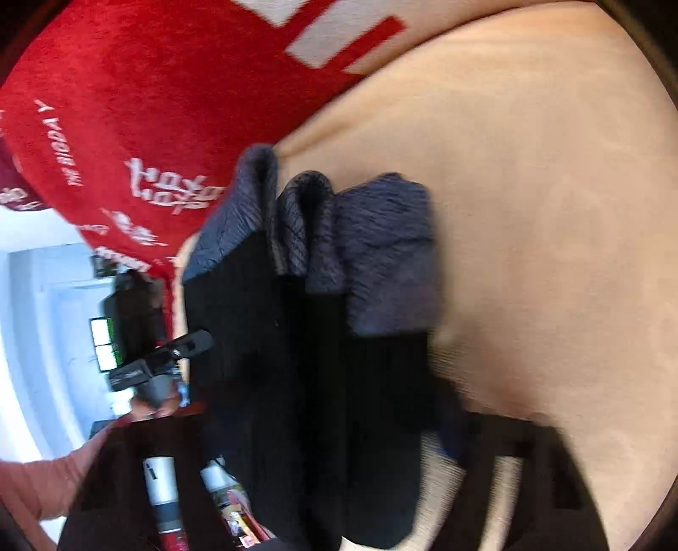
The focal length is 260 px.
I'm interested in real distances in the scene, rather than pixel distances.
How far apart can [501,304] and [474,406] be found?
1.96 inches

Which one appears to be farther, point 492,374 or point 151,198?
point 151,198

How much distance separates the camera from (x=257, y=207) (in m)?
0.10

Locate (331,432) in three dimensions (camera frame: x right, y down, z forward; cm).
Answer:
(0.0, 5.6, 9.2)

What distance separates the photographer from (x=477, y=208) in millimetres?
100

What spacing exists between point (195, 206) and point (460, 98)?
0.41 metres

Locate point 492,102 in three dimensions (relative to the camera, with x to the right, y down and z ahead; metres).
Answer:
(0.076, -0.089, 0.083)

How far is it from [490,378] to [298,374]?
84mm

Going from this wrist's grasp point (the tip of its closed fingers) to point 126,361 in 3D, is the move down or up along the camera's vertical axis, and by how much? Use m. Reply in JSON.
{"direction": "down", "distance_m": 0.046}

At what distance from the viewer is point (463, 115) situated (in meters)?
0.10

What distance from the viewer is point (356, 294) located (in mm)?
97

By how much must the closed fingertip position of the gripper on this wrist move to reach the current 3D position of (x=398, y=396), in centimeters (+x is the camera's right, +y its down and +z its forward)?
(2.4, 0.4, -3.8)

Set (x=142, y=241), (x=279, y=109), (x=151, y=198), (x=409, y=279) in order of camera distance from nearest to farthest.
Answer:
(x=409, y=279) < (x=279, y=109) < (x=151, y=198) < (x=142, y=241)

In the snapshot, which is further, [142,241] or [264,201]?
[142,241]

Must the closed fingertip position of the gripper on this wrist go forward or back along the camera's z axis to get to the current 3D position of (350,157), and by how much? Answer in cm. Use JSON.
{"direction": "forward", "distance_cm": 3.3}

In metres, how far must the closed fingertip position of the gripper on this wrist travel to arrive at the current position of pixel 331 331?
0.04

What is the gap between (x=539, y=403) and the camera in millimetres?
76

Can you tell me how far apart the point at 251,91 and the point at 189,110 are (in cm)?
5.9

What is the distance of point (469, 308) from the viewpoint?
0.11 meters

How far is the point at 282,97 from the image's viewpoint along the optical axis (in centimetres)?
15.1

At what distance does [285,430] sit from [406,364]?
0.05 metres

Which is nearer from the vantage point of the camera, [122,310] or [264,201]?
[264,201]

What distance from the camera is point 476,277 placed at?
103 millimetres

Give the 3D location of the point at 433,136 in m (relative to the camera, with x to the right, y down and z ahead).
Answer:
(0.053, -0.080, 0.112)

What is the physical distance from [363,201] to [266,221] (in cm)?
3.9

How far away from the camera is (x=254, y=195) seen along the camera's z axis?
0.10m

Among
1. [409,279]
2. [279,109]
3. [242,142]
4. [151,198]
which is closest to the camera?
[409,279]
